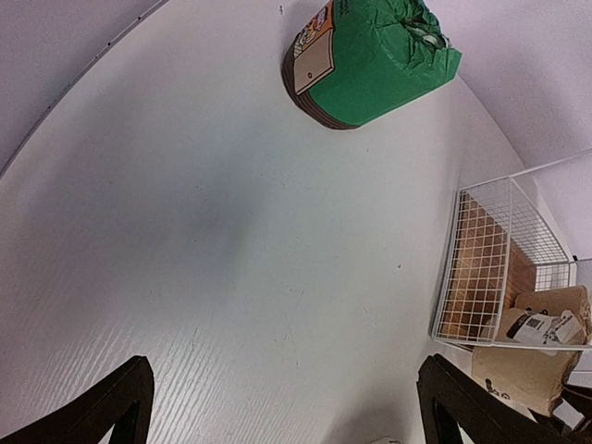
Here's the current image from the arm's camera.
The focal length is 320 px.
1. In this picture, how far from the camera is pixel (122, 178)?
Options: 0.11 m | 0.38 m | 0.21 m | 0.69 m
0.21 m
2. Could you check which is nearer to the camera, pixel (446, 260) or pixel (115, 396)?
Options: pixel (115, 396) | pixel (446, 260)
pixel (115, 396)
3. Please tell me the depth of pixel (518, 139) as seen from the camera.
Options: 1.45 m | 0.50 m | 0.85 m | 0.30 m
0.50 m
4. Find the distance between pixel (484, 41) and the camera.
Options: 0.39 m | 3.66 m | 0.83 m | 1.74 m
0.39 m
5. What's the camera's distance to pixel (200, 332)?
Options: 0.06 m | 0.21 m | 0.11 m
0.21 m
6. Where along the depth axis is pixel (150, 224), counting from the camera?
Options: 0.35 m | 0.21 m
0.21 m
